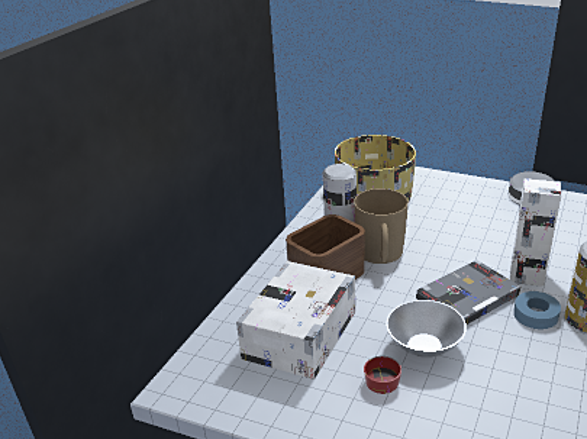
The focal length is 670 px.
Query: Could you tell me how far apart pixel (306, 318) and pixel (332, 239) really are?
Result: 243mm
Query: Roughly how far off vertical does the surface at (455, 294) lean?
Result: 90°
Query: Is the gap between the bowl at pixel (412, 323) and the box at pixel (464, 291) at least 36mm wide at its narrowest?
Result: no
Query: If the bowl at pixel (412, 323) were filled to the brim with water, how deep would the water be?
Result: 37mm
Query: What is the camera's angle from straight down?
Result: 59°
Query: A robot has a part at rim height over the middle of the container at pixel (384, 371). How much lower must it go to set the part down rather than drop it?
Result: 17mm
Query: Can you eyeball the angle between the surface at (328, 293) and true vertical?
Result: 90°
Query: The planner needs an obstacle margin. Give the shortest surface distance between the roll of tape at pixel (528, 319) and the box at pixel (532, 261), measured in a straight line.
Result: 40mm
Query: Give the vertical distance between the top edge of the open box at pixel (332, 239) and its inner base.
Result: 68mm
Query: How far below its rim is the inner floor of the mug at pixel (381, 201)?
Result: 88mm
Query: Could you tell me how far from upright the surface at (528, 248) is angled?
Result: 0°
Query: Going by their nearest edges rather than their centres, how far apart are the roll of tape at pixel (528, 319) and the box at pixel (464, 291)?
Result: 14mm
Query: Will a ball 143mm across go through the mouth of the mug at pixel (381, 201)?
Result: no
